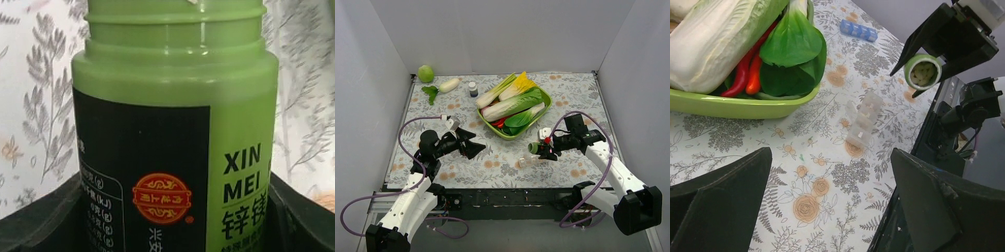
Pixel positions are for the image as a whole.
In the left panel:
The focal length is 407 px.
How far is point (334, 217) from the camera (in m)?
0.091
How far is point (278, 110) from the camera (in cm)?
28.0
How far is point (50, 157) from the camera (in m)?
0.262
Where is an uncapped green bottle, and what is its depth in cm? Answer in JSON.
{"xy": [174, 152], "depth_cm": 8.2}
